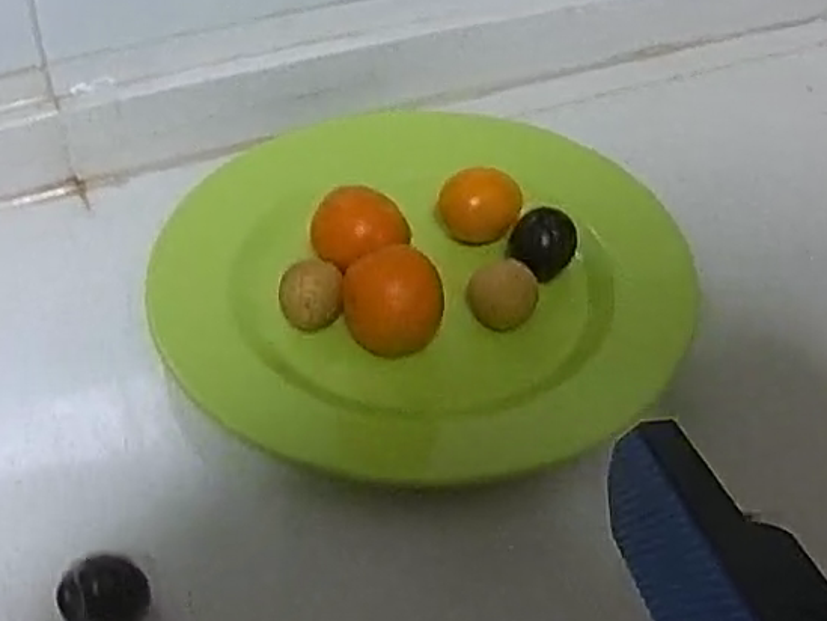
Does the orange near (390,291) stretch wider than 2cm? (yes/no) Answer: Yes.
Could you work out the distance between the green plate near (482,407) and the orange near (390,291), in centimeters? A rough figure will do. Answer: 5cm.
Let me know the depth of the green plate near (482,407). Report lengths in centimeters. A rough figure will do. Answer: 32cm.
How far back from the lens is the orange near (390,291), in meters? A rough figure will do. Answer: 0.32m.
